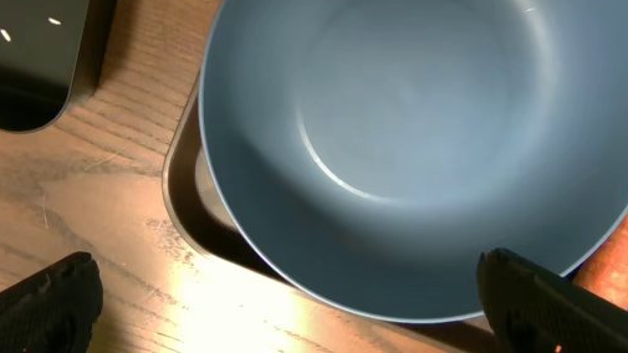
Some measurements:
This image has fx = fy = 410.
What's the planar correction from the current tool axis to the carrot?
right 174 mm, down 93 mm
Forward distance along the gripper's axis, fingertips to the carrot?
89 mm
